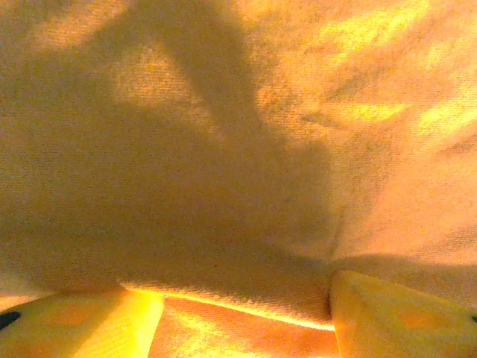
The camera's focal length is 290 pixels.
Operator: Could you tell me how far to the left or right the cloth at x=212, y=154 is from the fingers? Reply in plain English.
Robot: 0.3 in to the left, more or less.
Operator: Wrist camera view: which way, up or down, to aim the gripper at the cloth? Reply in plain English.
Robot: Up, in the camera frame.
